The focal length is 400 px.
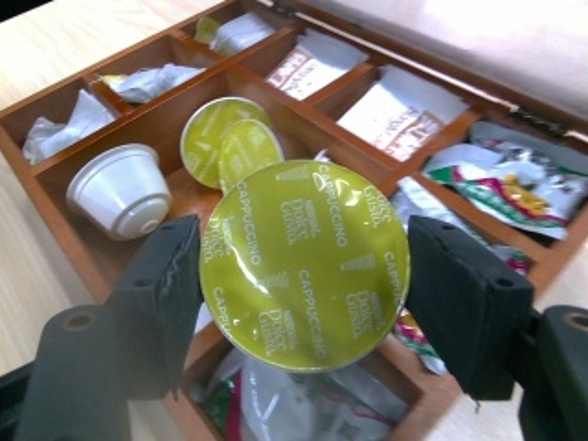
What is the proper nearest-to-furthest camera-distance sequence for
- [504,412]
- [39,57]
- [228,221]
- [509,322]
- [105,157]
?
1. [509,322]
2. [228,221]
3. [504,412]
4. [105,157]
5. [39,57]

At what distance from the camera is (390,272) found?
0.092 m

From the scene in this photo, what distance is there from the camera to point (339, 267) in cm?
9.2

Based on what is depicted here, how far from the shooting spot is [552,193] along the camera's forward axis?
0.172m

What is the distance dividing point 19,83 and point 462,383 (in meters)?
0.406

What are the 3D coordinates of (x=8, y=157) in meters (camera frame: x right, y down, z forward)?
(-0.149, -0.033, 0.197)

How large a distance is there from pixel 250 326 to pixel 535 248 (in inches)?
4.40

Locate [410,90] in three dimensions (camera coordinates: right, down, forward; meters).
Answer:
(0.061, -0.068, 0.215)

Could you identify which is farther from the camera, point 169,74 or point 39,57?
point 39,57

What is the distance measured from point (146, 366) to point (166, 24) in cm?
38.2

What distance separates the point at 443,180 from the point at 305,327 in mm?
116

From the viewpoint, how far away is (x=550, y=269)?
141 mm

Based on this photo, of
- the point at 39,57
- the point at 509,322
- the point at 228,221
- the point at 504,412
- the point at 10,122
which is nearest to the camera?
the point at 509,322

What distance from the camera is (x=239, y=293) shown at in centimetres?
9.1

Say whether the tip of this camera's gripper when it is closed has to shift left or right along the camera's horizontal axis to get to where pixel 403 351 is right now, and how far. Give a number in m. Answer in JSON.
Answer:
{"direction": "right", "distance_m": 0.033}

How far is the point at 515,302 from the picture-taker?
71 mm

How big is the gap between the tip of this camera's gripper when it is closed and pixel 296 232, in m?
0.020

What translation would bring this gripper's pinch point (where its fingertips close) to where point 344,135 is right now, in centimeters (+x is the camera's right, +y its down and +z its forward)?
(2.2, -4.9, 7.7)

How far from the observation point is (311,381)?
0.134 meters

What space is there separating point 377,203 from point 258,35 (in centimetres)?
20.7

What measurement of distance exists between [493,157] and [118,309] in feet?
0.571

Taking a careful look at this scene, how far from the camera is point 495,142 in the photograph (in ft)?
0.627

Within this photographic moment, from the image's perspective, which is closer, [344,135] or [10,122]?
[344,135]

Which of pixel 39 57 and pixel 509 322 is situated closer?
pixel 509 322

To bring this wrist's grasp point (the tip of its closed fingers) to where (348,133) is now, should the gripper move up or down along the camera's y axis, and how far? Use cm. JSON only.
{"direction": "up", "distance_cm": 5.0}

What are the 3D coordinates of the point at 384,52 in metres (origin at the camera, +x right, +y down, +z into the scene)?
(0.050, -0.092, 0.223)

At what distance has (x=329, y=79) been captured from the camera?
23.5cm
